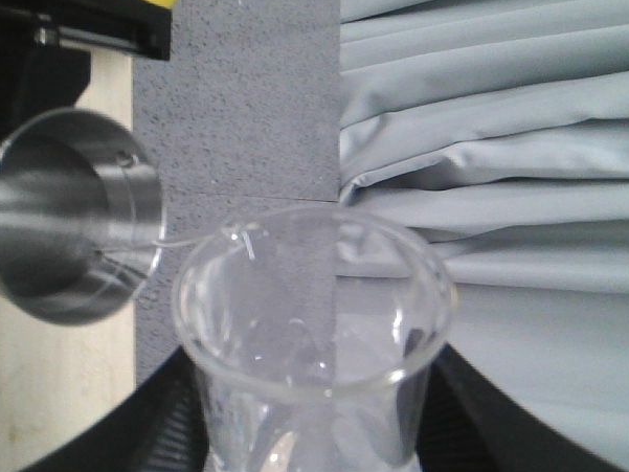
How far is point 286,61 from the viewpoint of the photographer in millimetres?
478

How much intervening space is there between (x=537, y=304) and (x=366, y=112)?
280 millimetres

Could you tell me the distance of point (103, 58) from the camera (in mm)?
277

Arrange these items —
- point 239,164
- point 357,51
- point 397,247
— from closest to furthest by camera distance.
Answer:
point 397,247
point 239,164
point 357,51

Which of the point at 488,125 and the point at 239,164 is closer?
the point at 239,164

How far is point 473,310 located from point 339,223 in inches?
17.22

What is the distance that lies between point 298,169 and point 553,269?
0.852ft

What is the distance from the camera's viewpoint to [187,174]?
1.190ft

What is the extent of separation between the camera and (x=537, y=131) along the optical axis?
0.479m

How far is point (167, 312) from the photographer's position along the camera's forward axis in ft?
1.146

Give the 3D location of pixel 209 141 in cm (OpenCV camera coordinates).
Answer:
(-7.8, -7.1, 38.4)

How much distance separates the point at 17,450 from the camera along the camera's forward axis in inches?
9.42

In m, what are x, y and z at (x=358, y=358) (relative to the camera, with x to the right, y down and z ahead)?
(0.013, 0.035, 0.147)

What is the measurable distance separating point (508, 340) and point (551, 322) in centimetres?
4.7

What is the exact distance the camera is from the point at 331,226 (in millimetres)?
172

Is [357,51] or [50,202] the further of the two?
[357,51]

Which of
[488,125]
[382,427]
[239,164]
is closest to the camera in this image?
[382,427]

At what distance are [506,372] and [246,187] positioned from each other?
13.11 inches

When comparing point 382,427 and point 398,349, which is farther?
point 398,349

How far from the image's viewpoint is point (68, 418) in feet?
0.864

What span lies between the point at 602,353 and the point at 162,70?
1.567 feet

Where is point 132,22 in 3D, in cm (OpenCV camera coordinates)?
(-5.7, -6.7, 16.1)

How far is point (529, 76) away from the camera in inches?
19.71
